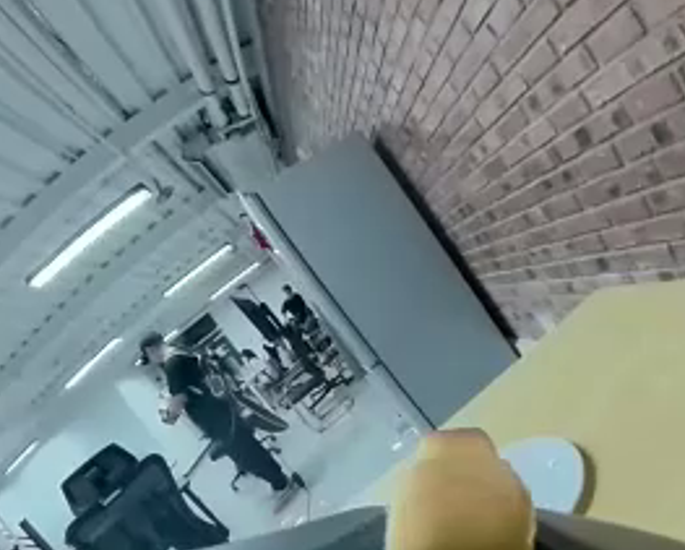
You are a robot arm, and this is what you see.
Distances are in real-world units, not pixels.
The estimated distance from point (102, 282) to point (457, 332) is 4449 millimetres.
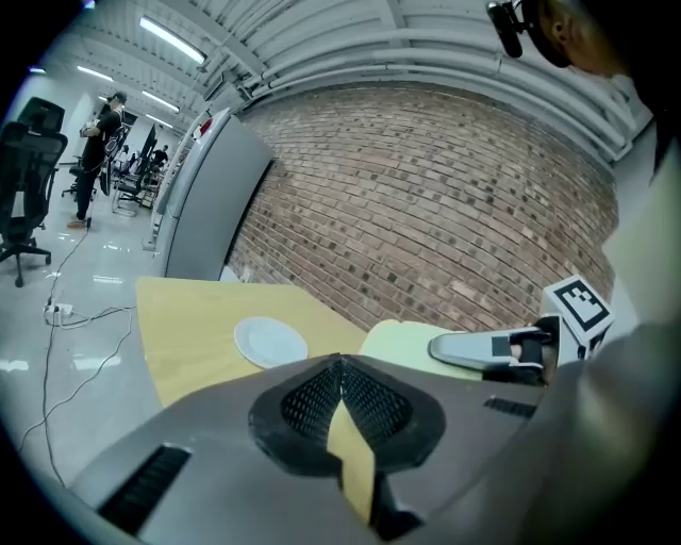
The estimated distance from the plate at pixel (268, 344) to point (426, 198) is 908 millimetres.
